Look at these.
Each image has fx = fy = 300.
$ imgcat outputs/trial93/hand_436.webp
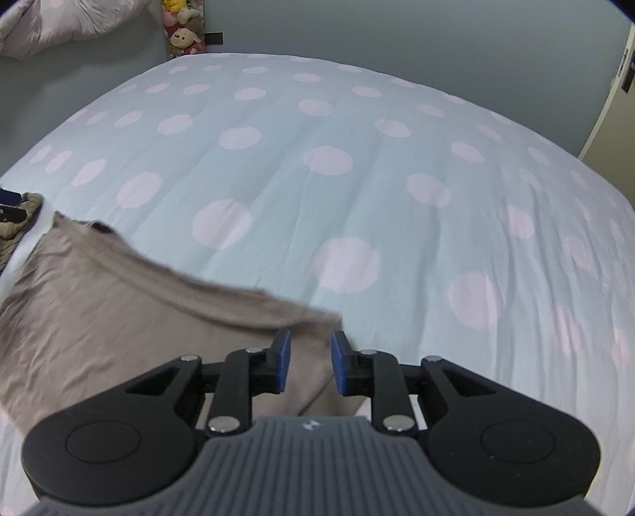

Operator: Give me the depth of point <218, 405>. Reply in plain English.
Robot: Point <218, 405> appears at a camera distance of 6.2 centimeters.
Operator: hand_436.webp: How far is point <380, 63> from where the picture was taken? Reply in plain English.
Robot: From where the picture was taken, point <380, 63> is about 112.8 centimeters away.
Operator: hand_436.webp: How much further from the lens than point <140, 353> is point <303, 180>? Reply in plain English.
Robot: Relative to the camera, point <303, 180> is deeper than point <140, 353> by 13.4 centimeters.
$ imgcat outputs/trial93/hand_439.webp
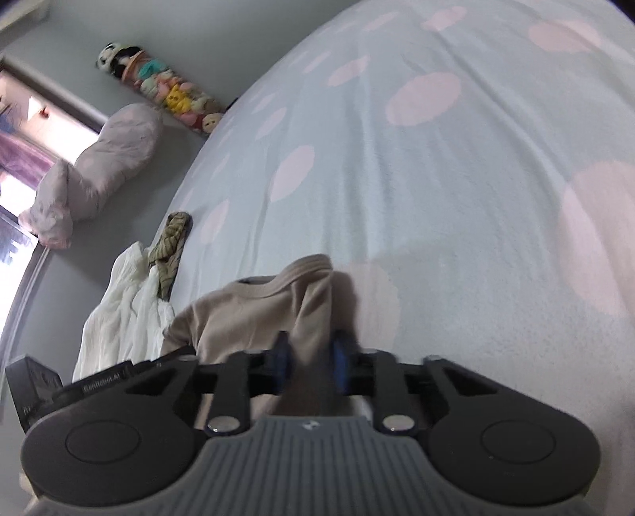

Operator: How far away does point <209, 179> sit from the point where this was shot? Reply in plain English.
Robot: From where the picture was taken, point <209, 179> is about 51.7 centimeters away.
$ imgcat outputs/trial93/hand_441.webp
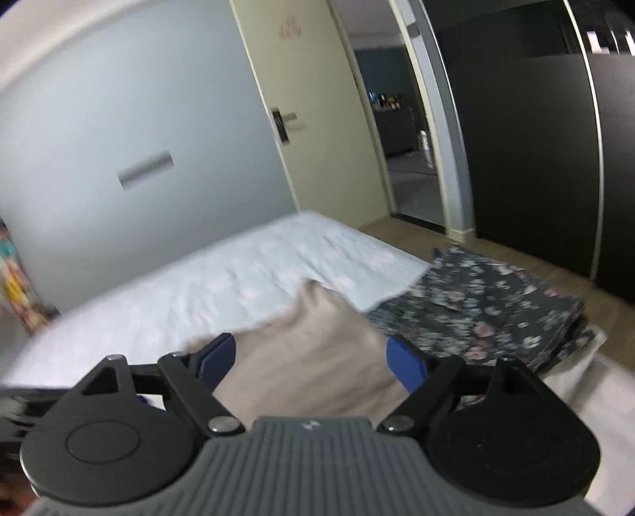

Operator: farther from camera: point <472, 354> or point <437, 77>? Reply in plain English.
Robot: Of point <472, 354> and point <437, 77>, the one sitting further away is point <437, 77>.
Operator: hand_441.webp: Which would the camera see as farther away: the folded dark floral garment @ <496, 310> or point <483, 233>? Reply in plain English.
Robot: Measured from the camera, the farther of the folded dark floral garment @ <496, 310> and point <483, 233> is point <483, 233>.
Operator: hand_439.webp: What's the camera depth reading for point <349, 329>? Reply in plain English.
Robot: Point <349, 329> lies at roughly 13.3 centimeters from the camera.
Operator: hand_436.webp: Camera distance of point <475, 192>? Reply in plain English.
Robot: By my estimate, point <475, 192> is 37.0 centimeters from the camera.
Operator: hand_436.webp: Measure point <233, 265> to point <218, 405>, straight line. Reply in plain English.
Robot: The estimated distance from point <218, 405> to point <233, 265> is 22.3 centimeters.
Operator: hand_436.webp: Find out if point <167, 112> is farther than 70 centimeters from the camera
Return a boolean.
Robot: false
